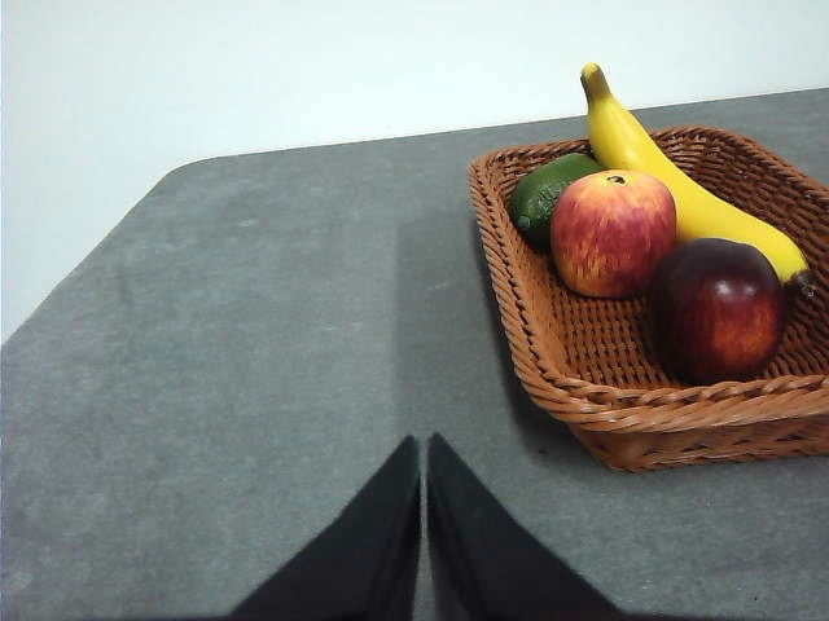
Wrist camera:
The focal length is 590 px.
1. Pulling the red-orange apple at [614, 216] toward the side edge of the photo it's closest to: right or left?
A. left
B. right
B
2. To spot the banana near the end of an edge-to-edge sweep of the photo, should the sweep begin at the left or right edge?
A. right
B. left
B
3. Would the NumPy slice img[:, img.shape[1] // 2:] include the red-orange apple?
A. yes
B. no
A
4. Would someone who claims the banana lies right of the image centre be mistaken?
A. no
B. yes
A
